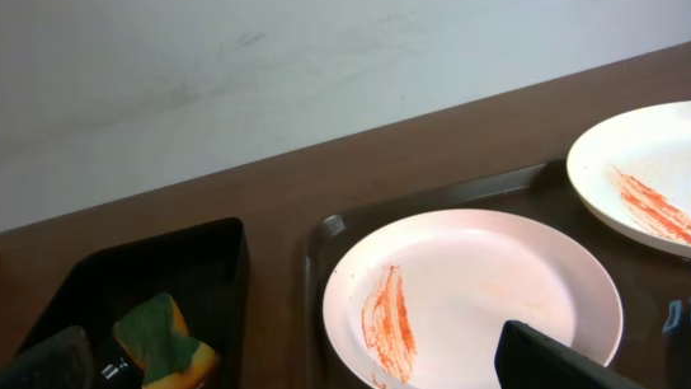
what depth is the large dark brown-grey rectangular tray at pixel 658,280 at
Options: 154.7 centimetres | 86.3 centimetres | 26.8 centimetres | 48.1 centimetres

26.8 centimetres

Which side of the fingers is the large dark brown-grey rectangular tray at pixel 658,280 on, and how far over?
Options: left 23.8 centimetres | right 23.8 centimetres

right 23.8 centimetres

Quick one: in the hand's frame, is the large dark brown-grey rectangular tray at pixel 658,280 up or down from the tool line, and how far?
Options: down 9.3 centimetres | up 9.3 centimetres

down 9.3 centimetres

